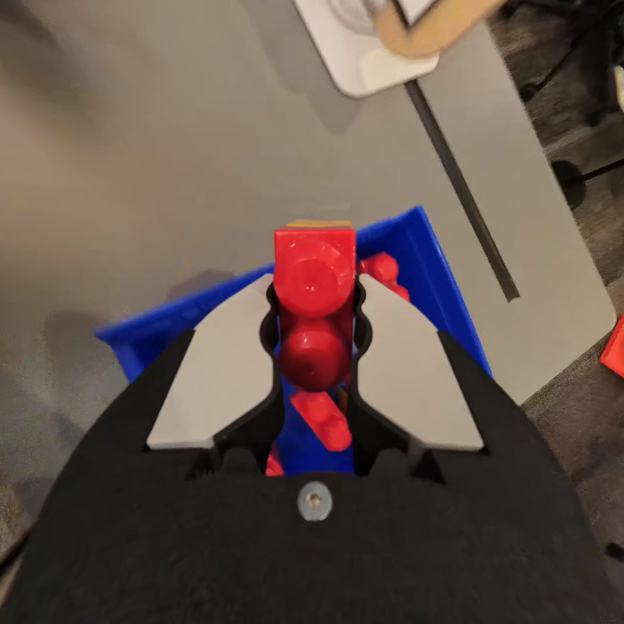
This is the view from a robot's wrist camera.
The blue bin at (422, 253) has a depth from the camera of 0.282 metres.
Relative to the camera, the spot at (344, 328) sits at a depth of 0.116 metres.
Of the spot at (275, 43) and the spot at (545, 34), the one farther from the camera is the spot at (545, 34).
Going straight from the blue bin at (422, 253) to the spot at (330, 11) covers 0.336 metres.
